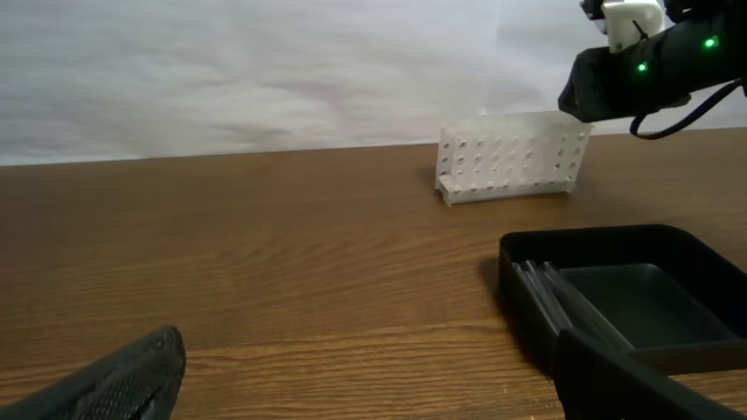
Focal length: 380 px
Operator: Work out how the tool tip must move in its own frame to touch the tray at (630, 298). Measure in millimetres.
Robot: The gripper should go 226 mm right, 147 mm down and 211 mm forward.
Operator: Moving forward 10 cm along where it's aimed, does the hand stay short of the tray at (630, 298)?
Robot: Yes
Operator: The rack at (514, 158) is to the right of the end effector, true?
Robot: Yes
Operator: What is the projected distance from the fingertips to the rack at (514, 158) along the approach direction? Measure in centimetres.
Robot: About 38.7 cm.
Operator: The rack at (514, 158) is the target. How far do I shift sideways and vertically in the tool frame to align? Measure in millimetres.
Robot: The sideways and vertical offset from the gripper's axis to the rack at (514, 158) is 159 mm right and 76 mm down.
